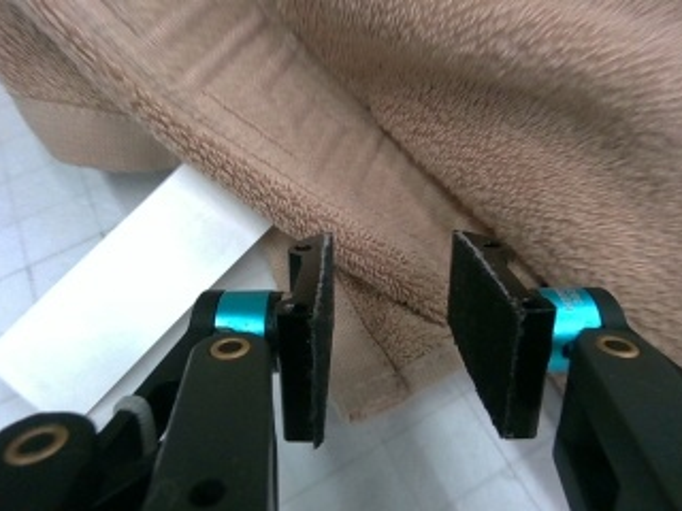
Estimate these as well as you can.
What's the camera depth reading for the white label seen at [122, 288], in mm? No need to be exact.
approx. 134 mm

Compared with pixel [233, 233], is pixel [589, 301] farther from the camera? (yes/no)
no

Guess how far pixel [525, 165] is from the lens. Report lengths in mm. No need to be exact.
approx. 143 mm

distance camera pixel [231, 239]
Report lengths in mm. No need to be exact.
approx. 130 mm

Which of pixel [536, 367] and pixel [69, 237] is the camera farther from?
pixel [69, 237]

